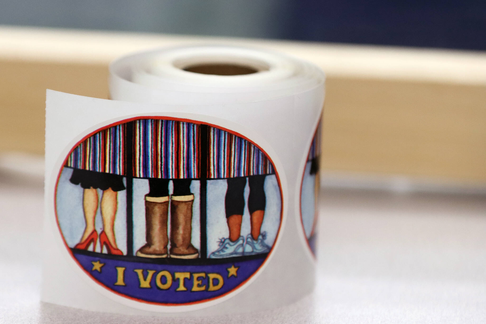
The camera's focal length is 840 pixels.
Looking at the roll of stickers at pixel (185, 185), how wide is it? A rough figure will do. Answer: 8 cm
dist the cardboard roll core at pixel (221, 69) to the roll of stickers at pixel (185, 185)? A rough figure will do. Answer: 5 cm
